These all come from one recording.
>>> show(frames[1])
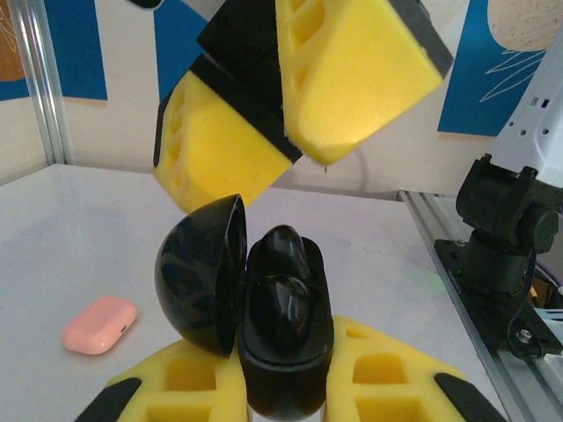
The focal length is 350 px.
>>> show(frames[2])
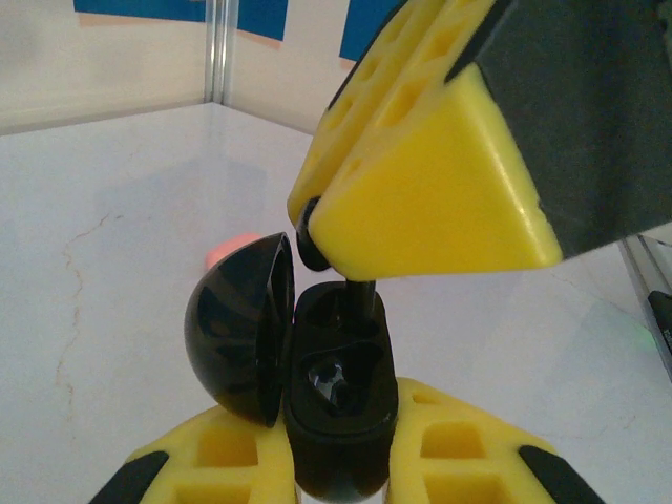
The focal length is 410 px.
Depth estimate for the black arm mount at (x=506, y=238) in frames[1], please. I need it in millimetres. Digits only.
340

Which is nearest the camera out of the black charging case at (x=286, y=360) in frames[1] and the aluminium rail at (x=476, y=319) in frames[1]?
black charging case

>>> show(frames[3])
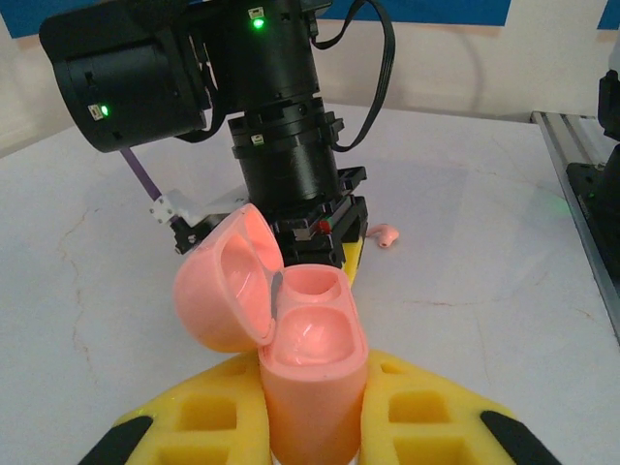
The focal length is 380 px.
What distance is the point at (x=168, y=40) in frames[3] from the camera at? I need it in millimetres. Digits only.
178

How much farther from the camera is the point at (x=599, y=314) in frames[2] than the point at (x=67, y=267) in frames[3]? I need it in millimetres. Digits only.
64

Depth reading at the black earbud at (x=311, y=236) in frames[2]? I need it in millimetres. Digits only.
78

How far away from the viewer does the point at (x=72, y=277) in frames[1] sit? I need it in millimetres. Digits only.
382

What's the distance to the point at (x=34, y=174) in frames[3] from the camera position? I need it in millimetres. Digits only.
474

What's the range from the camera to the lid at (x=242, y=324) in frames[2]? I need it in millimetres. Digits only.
65

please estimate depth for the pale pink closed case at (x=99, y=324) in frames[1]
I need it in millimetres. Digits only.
297

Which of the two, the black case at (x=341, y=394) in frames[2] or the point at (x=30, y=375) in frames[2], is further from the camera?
point at (x=30, y=375) in frames[2]

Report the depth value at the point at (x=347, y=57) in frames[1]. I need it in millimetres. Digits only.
73

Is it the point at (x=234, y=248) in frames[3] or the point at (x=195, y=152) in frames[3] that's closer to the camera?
point at (x=234, y=248) in frames[3]

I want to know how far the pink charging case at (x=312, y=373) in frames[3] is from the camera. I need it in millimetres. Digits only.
65

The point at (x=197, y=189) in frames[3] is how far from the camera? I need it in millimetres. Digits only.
438

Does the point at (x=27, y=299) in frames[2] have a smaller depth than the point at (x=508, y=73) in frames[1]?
yep

